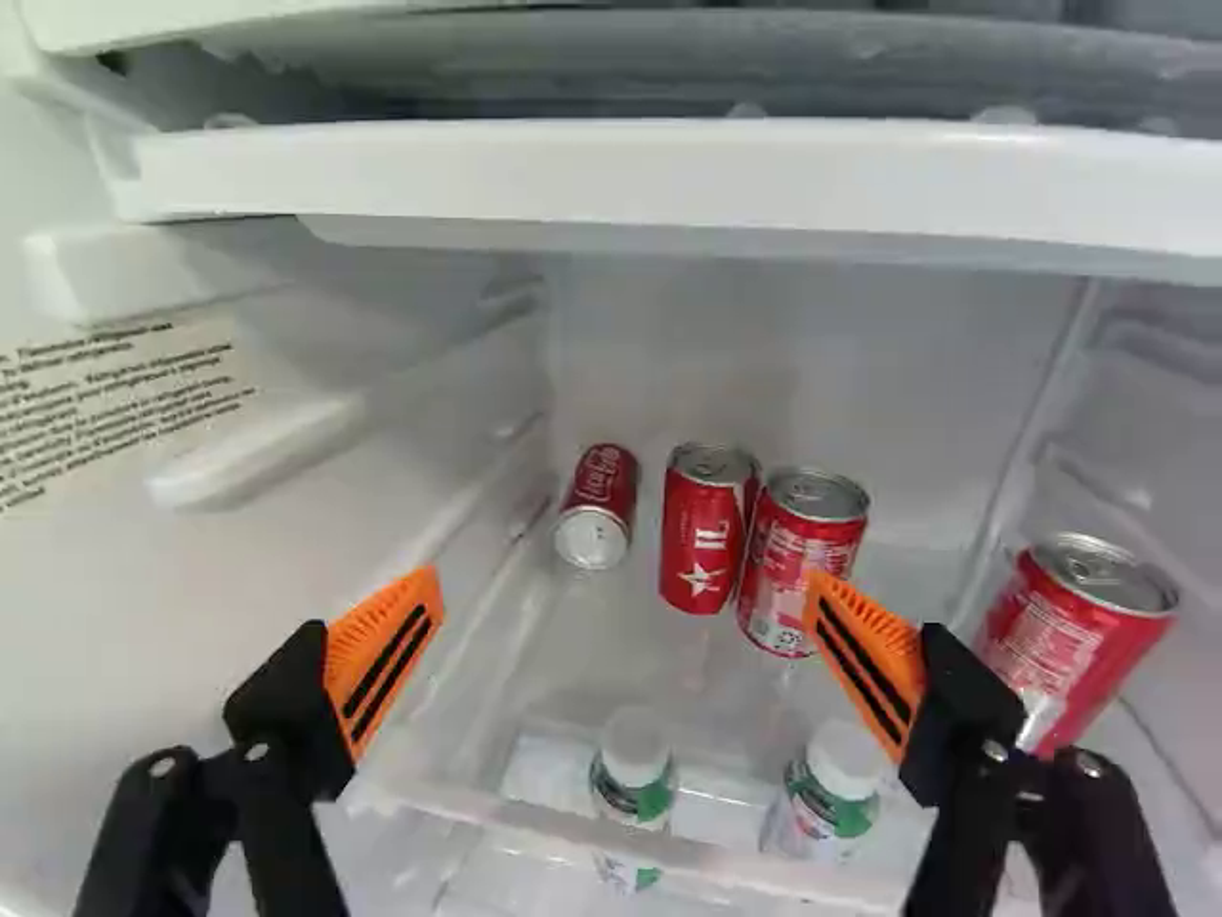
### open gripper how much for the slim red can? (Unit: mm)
50

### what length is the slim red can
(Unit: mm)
108

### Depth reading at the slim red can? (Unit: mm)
262

